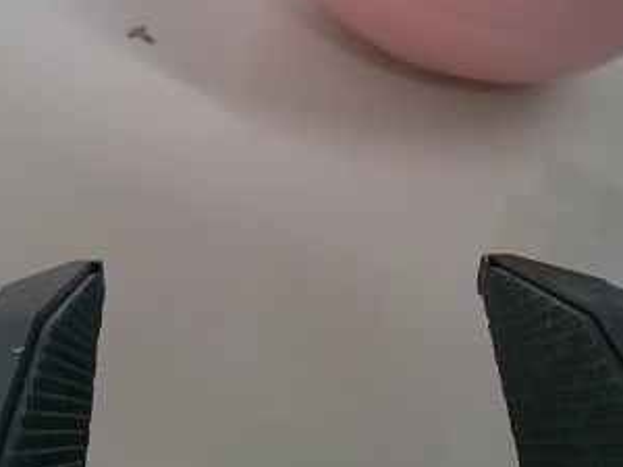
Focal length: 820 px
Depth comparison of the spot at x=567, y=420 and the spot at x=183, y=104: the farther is the spot at x=183, y=104.
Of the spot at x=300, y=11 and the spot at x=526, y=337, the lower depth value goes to the spot at x=526, y=337.
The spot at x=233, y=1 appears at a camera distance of 10.6 inches.
